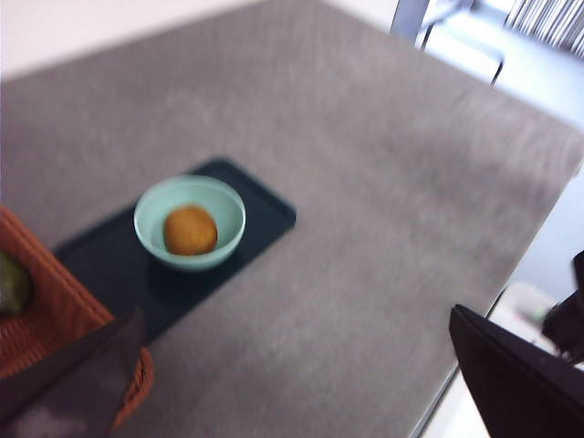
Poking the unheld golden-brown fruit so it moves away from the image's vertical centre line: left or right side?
Right.
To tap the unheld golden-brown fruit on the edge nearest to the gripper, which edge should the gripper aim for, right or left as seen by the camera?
Right.
